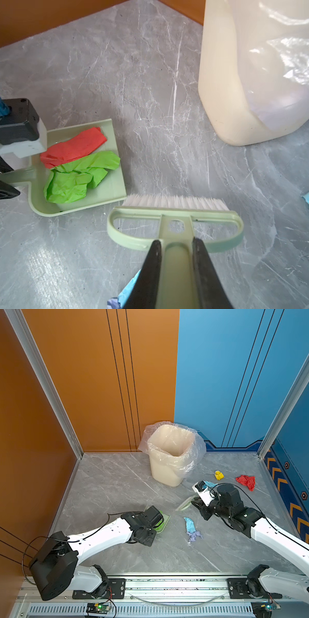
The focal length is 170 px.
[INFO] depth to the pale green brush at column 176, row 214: 5 in
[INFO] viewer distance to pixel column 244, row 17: 5 in
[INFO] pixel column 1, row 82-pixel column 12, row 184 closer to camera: pixel column 12, row 184
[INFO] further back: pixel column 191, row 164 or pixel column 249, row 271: pixel column 191, row 164
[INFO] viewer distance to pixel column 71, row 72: 18 in
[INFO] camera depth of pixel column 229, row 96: 9 in
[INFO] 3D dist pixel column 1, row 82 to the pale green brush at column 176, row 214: 21 in
